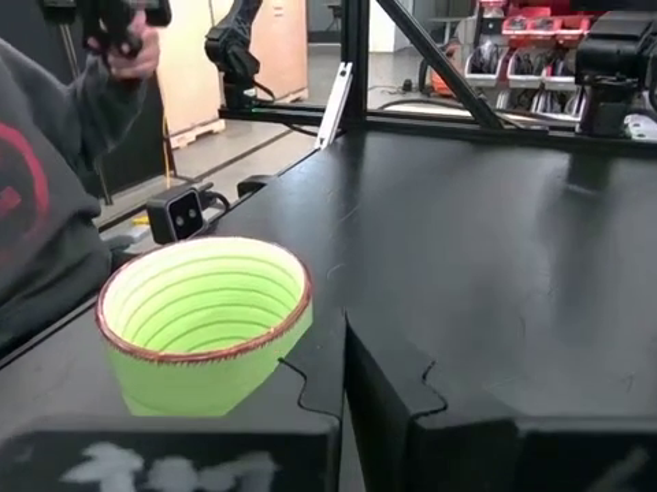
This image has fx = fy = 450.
How far does the camera sit from the green mug at (207,321)?
(A) 0.116 metres
(B) 0.451 metres
(C) 0.890 metres
(D) 0.229 metres
D
Is the distance from the camera to point (270,182) smaller than the distance from the camera to point (583,451)?
(A) Yes
(B) No
B
camera to point (123,196) distance pls
(A) 2.740 metres
(B) 5.412 metres
A
Is it the case that point (182,321) is closer to the camera than point (140,215)?
(A) Yes
(B) No
A
Which one is more in the foreground, point (40,395) or point (600,248)?
(A) point (600,248)
(B) point (40,395)
B
